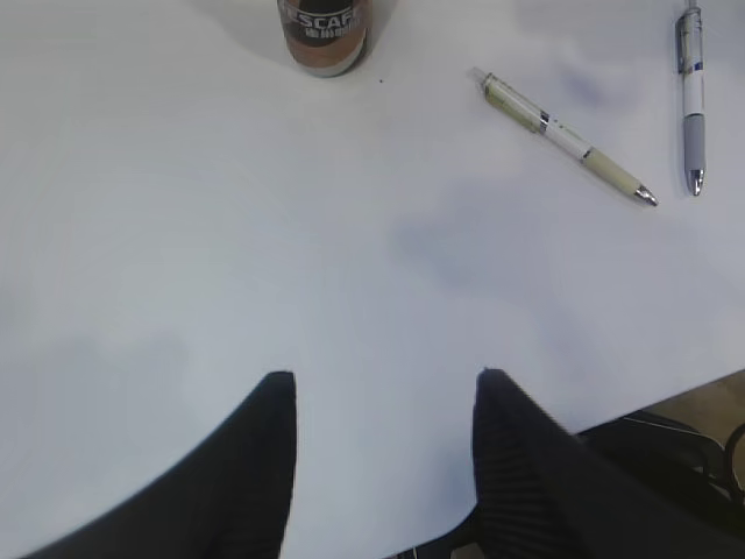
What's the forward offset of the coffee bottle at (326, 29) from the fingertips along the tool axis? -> 262 millimeters.
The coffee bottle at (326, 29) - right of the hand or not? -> Nope.
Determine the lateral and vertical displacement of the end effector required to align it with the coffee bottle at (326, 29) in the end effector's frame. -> Left by 32 millimeters; up by 78 millimeters.
